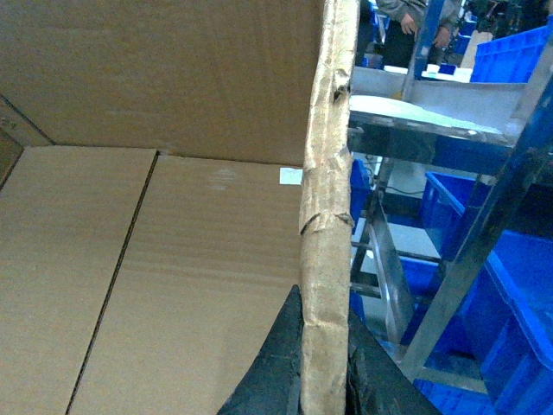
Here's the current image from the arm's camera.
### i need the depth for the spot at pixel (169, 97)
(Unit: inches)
~9.9 in

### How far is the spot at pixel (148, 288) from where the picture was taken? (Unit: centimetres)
~26.6 cm

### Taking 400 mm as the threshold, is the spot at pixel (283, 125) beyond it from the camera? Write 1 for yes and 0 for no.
0

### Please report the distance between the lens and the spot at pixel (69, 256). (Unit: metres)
~0.279 m

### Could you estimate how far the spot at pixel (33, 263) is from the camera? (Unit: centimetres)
~27.8 cm

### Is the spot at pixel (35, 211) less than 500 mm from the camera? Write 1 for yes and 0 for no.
1

